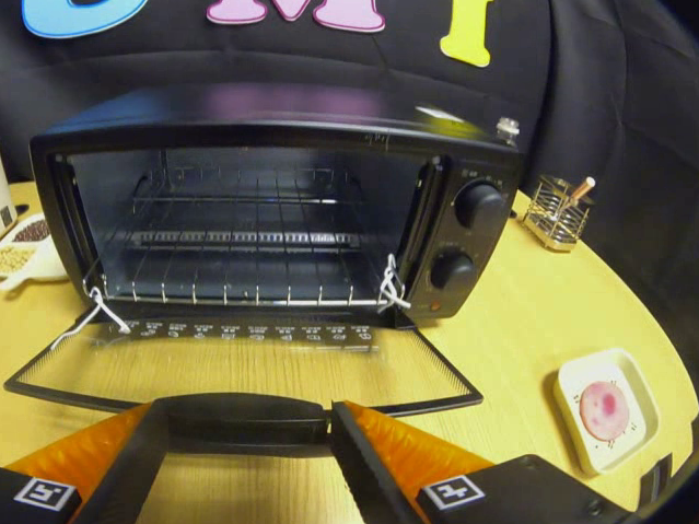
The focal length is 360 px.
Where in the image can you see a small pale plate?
(632, 381)

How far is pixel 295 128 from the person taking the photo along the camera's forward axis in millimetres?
186

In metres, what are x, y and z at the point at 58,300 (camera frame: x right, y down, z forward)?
(-0.288, 0.046, 0.272)

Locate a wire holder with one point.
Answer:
(556, 211)

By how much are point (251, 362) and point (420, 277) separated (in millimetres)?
159

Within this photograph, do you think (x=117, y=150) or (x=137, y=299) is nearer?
(x=117, y=150)

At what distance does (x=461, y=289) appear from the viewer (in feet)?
1.001

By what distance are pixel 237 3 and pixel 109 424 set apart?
2.418 feet

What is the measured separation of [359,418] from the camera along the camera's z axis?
0.130 metres

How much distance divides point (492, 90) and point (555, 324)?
69.9 centimetres

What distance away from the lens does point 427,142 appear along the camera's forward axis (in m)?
0.214

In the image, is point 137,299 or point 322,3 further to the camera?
point 322,3

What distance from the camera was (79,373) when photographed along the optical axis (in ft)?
0.708

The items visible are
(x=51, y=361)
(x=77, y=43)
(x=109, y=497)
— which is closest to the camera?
(x=109, y=497)

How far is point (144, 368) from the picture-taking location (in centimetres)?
24.0

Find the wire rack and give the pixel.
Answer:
(239, 266)

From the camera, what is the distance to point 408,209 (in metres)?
0.264

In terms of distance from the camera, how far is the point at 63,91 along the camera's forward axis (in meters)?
0.449

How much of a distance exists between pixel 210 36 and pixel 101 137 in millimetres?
540

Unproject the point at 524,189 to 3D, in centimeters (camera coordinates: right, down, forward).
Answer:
(56.6, -24.9, 101.4)

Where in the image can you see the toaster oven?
(282, 206)
